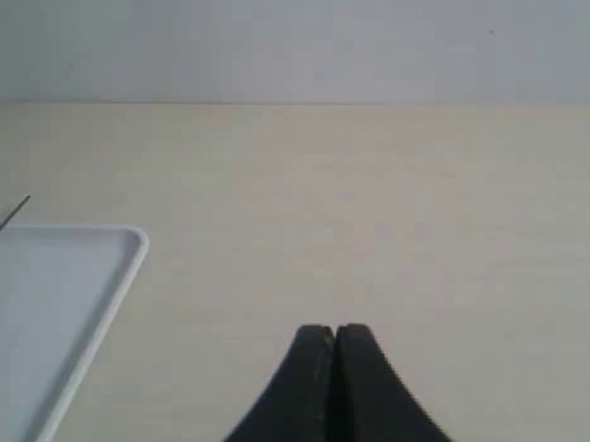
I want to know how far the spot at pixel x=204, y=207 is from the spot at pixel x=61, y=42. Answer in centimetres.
28.2
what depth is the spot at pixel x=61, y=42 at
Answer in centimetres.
66.1
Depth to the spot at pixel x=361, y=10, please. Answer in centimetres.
60.0
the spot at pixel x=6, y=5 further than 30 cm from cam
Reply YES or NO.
YES
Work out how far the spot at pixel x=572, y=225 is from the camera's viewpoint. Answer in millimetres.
467
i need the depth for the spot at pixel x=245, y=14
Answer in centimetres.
61.7
